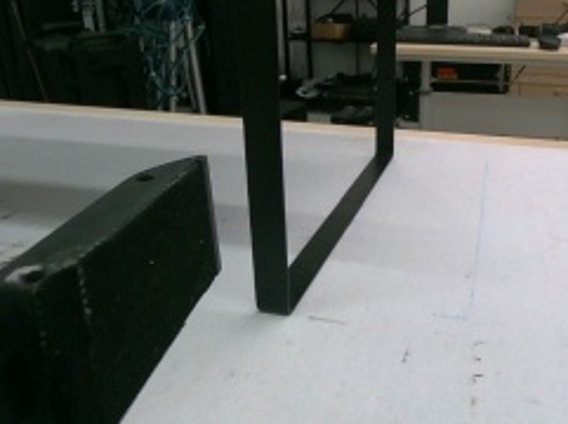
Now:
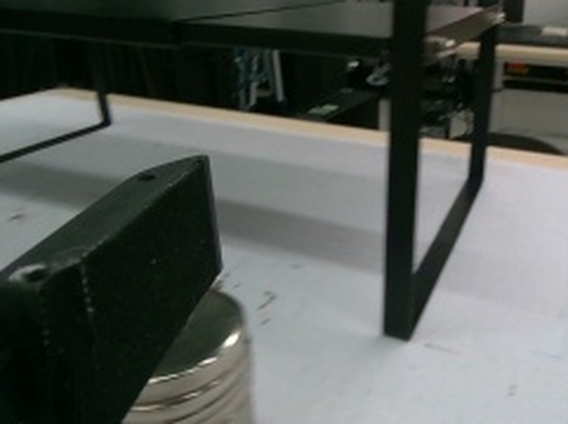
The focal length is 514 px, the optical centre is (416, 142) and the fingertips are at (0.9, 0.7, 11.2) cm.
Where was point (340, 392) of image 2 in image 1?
[195, 378]
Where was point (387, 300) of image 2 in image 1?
[256, 274]
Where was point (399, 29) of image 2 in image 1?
out of view
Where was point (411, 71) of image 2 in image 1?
out of view
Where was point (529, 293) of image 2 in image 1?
[433, 257]
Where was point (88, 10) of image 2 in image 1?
out of view
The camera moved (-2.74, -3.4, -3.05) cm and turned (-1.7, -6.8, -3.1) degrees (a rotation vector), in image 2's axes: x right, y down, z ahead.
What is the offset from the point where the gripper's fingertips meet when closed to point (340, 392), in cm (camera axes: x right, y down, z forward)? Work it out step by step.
Same point in image 1: (195, 378)
Lens distortion: small
Corrected for the turn = (195, 378) rotated by (1.7, 6.8, 3.1) degrees = (255, 340)
Shift in x = 255 - 340 = -85 px
Pixels from centre = 255 - 416 = -161 px
Depth = (focal length * move right - pixels from centre * move ahead) / shift = (514 * (-2.74) - (-161) * (-3.05)) / (-85) = (-1408.36 - 491.05) / (-85) = -1899.41 / (-85) = 22.3 cm
Right of the camera = (x - centre x) * depth / focal length = (340 - 416) * 22.3 / 514 = -3.3 cm
Down from the camera = (y - centre y) * depth / focal length = (392 - 142) * 22.3 / 514 = 10.8 cm
From the fingertips = (right, down, depth) - fingertips = (-3.3, 10.8, 22.3) - (0.9, 0.7, 11.2) = (-4.2, 10.1, 11.1) cm
Would closing now pinch that exact spot? no
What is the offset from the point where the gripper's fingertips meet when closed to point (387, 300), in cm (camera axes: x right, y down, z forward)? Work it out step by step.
Same point in image 1: (256, 274)
Lens distortion: small
Corrected for the turn = (256, 274) rotated by (1.7, 6.8, 3.1) degrees = (315, 247)
Shift in x = 315 - 387 = -72 px
Pixels from centre = 315 - 416 = -101 px
Depth = (focal length * move right - pixels from centre * move ahead) / shift = (514 * (-2.74) - (-101) * (-3.05)) / (-72) = (-1408.36 - 308.05) / (-72) = -1716.41 / (-72) = 23.8 cm
Right of the camera = (x - centre x) * depth / focal length = (387 - 416) * 23.8 / 514 = -1.3 cm
Down from the camera = (y - centre y) * depth / focal length = (300 - 142) * 23.8 / 514 = 7.3 cm
From the fingertips = (right, down, depth) - fingertips = (-1.3, 7.3, 23.8) - (0.9, 0.7, 11.2) = (-2.2, 6.6, 12.6) cm
Would closing now pinch that exact spot? no
